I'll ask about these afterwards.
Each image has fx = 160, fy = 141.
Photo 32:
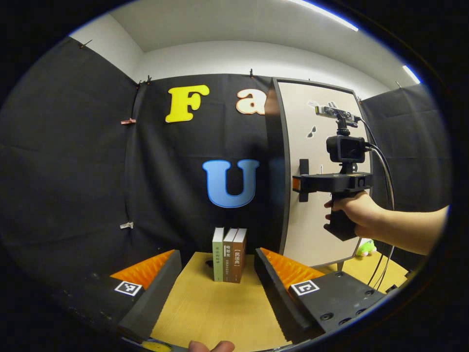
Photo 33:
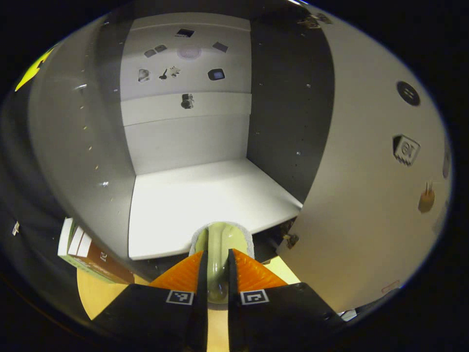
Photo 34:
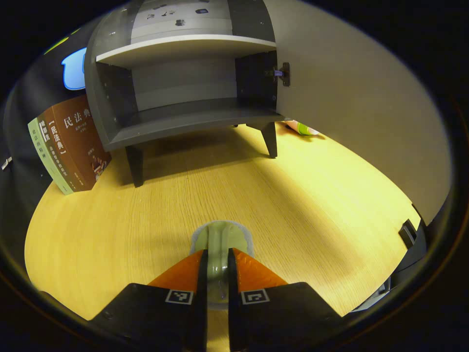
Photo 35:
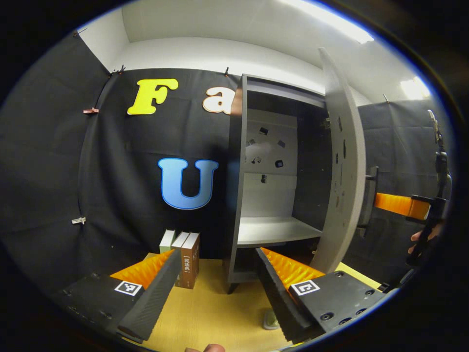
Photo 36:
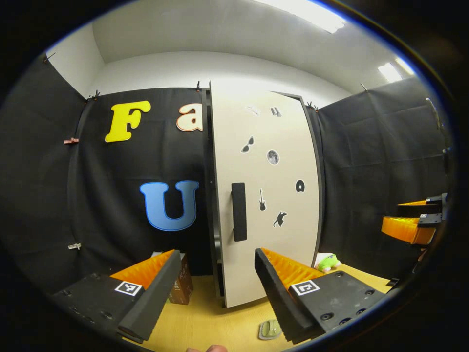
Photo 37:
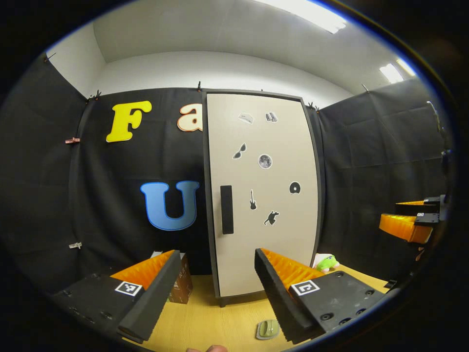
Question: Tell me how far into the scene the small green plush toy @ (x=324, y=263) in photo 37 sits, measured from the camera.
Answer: 58 cm

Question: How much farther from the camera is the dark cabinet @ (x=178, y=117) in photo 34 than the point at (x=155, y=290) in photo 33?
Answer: 22 cm

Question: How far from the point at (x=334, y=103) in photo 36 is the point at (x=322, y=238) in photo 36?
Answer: 140 cm

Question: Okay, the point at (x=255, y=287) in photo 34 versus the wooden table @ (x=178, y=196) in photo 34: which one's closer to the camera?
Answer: the point at (x=255, y=287) in photo 34

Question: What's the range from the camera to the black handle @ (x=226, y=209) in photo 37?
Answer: 42 cm

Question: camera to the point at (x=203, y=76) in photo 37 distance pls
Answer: 96 cm

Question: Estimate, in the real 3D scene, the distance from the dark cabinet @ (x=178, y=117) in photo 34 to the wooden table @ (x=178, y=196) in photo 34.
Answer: 18 cm

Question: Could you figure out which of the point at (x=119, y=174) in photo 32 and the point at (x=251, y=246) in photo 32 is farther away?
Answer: the point at (x=251, y=246) in photo 32

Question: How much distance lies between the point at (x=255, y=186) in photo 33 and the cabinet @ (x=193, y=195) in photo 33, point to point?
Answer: 16 cm

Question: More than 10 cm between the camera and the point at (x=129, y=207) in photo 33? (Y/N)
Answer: Y

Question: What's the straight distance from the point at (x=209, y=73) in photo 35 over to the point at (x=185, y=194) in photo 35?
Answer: 94 cm

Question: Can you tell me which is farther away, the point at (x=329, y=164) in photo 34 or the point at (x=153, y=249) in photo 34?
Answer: the point at (x=329, y=164) in photo 34

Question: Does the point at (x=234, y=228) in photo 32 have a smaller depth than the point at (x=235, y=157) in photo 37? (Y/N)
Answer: N

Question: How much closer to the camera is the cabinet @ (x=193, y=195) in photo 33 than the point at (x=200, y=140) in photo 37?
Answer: 55 cm

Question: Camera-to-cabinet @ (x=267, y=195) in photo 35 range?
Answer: 80 cm

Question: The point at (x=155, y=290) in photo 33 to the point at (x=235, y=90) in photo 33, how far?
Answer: 51 cm

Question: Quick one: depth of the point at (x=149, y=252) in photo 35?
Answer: 75 cm

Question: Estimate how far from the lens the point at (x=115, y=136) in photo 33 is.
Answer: 24 cm

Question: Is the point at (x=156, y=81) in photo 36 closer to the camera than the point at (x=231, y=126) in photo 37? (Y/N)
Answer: N

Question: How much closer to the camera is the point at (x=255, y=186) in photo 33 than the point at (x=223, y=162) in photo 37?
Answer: 6 cm

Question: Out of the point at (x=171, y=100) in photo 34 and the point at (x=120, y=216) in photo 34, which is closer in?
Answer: the point at (x=120, y=216) in photo 34

